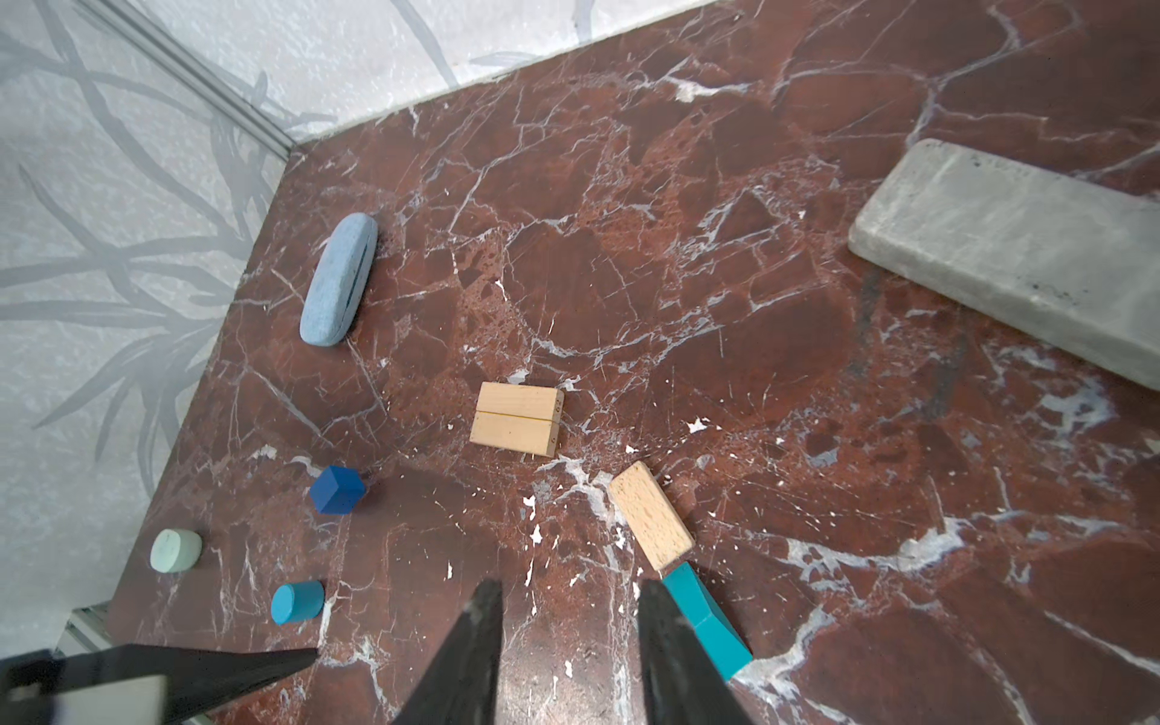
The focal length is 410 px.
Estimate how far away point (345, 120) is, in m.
0.67
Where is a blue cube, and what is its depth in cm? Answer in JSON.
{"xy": [336, 492], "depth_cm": 37.3}
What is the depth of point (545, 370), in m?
0.35
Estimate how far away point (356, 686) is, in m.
0.34
